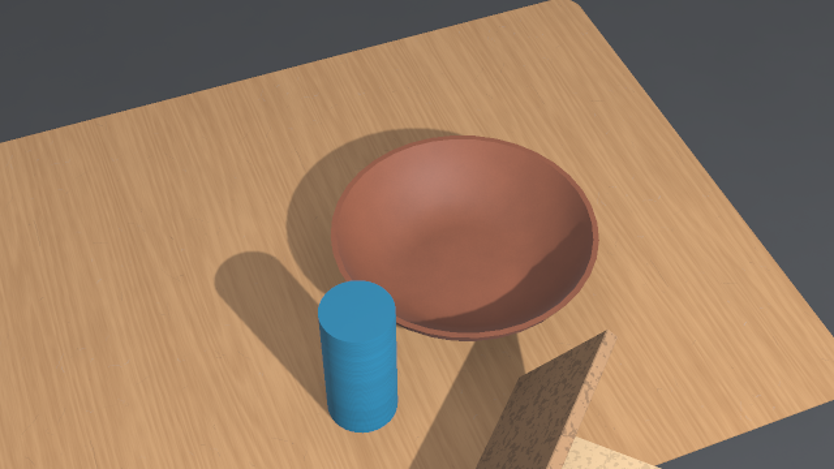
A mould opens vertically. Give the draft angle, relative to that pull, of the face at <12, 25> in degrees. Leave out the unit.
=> 90
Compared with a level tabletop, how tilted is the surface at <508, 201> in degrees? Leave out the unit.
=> 39
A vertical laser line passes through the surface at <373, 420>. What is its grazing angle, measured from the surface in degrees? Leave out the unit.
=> 0
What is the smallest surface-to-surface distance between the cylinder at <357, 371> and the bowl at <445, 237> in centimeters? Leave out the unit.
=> 1
